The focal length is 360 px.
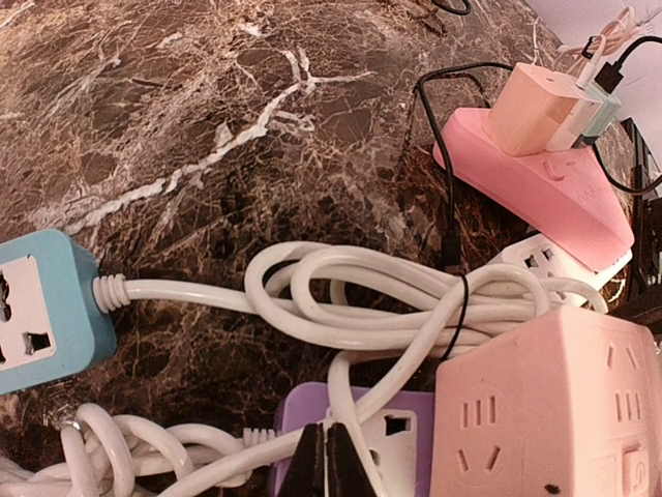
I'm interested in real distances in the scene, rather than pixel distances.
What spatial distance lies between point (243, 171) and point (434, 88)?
0.475ft

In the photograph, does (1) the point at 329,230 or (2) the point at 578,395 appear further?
(1) the point at 329,230

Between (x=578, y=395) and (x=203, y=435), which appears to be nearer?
(x=578, y=395)

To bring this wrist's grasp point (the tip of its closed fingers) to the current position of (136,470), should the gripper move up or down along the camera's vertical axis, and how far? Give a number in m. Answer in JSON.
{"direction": "down", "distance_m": 0.019}

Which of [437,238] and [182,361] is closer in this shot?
[182,361]

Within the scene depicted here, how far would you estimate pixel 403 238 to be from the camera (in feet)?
0.58

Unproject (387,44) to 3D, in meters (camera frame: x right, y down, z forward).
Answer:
(0.044, -0.137, 0.208)

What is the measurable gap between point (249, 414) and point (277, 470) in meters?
0.03

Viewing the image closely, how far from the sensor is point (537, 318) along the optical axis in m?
0.08

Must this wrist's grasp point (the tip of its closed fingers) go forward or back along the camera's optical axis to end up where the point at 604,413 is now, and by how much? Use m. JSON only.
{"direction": "back", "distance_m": 0.032}

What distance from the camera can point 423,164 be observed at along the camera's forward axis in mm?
193

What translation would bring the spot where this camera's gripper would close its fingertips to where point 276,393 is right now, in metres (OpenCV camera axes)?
(-0.021, 0.006, 0.047)

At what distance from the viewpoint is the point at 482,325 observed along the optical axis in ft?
0.43

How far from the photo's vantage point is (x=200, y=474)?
91 mm

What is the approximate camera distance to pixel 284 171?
16.2 centimetres

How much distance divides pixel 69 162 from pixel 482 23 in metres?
0.35

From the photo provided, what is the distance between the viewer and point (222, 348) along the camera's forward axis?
0.14 m

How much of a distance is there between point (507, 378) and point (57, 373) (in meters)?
0.13

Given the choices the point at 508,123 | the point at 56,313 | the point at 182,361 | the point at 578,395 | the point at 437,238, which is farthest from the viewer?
the point at 437,238

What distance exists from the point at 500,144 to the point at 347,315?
121mm

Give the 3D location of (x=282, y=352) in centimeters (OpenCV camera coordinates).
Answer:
(-1.6, 4.3, 14.4)

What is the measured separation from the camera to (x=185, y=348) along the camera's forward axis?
0.13 metres

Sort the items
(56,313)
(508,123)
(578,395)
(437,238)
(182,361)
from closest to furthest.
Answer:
(578,395)
(56,313)
(182,361)
(508,123)
(437,238)

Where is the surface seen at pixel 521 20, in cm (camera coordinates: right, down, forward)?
(23.3, -26.8, 30.9)

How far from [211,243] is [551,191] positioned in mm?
172

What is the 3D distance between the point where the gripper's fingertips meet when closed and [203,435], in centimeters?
4.5

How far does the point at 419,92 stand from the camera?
20.6 cm
